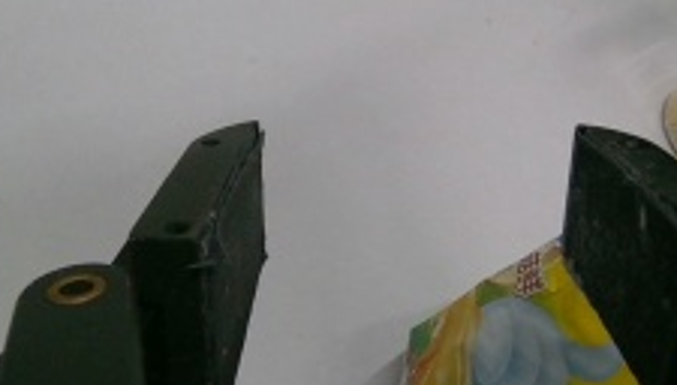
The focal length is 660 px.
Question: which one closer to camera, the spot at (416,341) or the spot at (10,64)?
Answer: The spot at (416,341) is nearer the lens.

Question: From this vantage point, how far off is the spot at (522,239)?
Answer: Close to 27.8 cm.

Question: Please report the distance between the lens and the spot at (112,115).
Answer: Approximately 23.2 cm.

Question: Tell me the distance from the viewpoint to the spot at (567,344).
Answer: Approximately 12.8 cm.

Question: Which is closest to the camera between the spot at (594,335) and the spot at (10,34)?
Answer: Closer: the spot at (594,335)

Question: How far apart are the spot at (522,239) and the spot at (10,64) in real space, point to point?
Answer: Roughly 20.9 cm in a straight line.

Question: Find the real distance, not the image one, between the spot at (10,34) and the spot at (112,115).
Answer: roughly 4.6 cm

